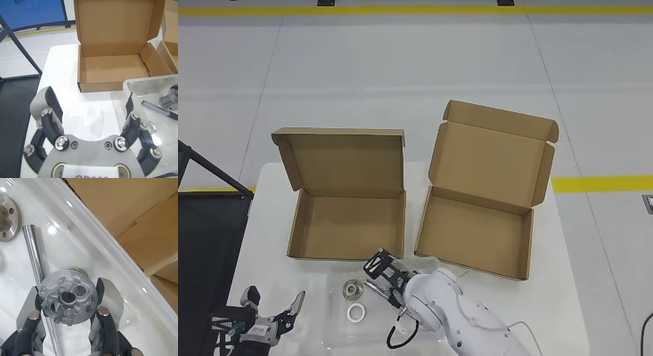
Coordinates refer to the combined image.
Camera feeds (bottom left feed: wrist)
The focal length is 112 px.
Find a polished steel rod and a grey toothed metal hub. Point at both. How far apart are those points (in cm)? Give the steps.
Polished steel rod: pixel (35, 251), depth ~ 14.4 cm
Grey toothed metal hub: pixel (65, 289), depth ~ 10.8 cm
Offset in the image plane ~ 6.2 cm
Depth offset = 14.4 - 10.8 = 3.6 cm
Straight-line distance = sqrt(offset in the image plane**2 + depth offset**2) = sqrt(6.2**2 + 3.6**2) = 7.2 cm
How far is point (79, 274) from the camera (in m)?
0.11
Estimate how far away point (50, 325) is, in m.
0.18
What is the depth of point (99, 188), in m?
0.12
